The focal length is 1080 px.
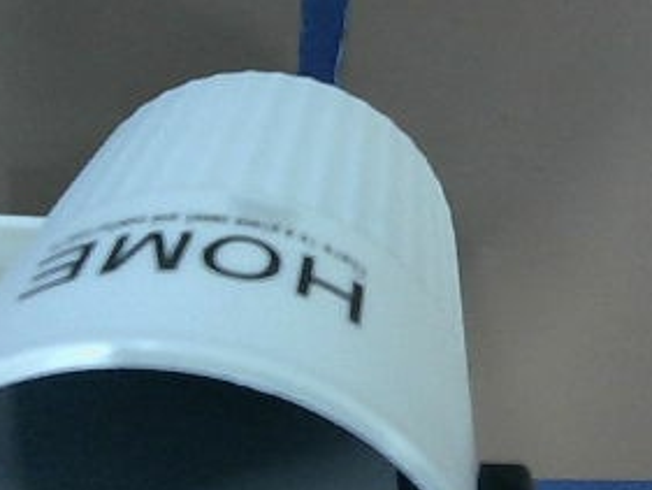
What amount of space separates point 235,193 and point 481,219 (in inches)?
4.12

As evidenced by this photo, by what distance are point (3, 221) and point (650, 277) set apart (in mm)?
144

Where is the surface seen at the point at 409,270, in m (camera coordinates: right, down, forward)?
(0.012, 0.004, 0.154)

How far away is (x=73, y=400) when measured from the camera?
19.4 centimetres

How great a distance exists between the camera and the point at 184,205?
0.145 meters

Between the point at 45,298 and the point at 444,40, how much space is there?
11.9cm

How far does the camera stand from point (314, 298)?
0.133m

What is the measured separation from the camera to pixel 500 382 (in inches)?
10.24

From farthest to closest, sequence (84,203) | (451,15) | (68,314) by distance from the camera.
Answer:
(451,15) → (84,203) → (68,314)

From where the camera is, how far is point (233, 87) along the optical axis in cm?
18.6

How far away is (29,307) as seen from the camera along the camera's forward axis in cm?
13.2

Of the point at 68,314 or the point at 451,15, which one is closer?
the point at 68,314

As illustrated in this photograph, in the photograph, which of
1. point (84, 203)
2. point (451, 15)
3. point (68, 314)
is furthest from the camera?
point (451, 15)

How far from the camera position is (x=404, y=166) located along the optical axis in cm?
18.2

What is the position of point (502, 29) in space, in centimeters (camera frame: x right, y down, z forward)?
(3.7, -4.6, 22.3)

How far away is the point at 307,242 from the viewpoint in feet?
0.465

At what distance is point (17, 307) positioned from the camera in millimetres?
134

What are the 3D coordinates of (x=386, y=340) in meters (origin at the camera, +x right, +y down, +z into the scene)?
(0.008, 0.012, 0.136)

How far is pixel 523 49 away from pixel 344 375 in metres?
0.122

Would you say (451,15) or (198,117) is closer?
(198,117)

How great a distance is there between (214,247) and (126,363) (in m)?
0.021
